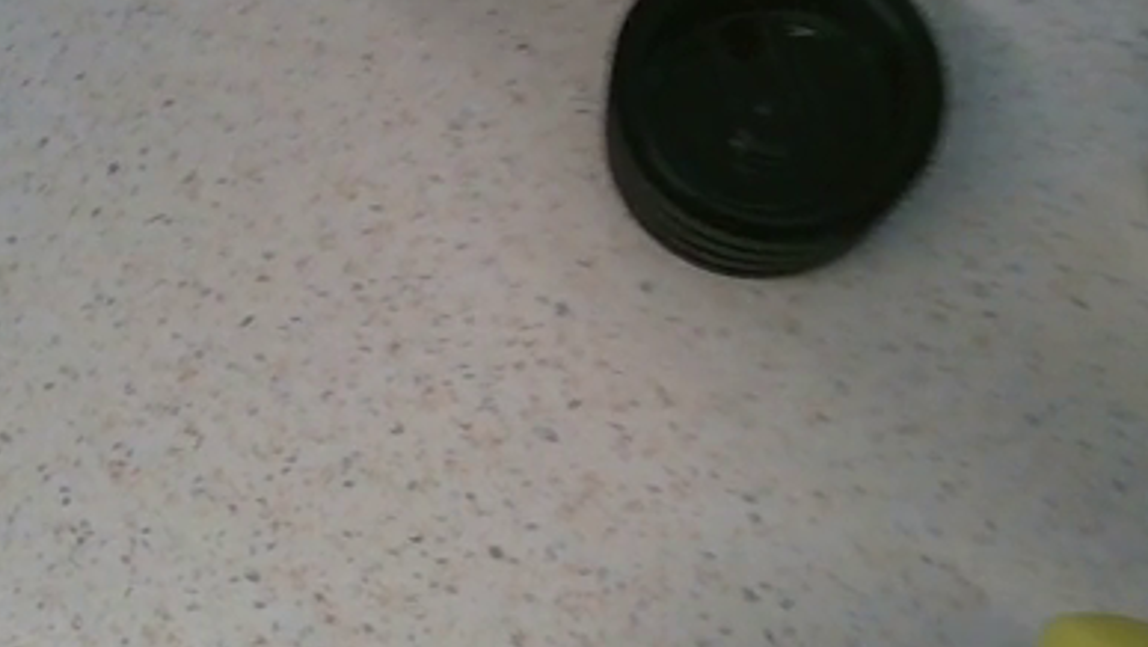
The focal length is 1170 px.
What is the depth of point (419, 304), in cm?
35.7
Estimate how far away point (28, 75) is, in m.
0.40
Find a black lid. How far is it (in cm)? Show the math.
Position in the image: (775, 90)
Edges: (609, 105), (941, 105)
Span in pixels = 941 - 609 = 332 px
Physical span ≈ 8.7 cm
Depth = focal length × physical span / span in pixels = 1170 × 8.7 / 332 = 30.7 cm
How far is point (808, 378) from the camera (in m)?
0.34
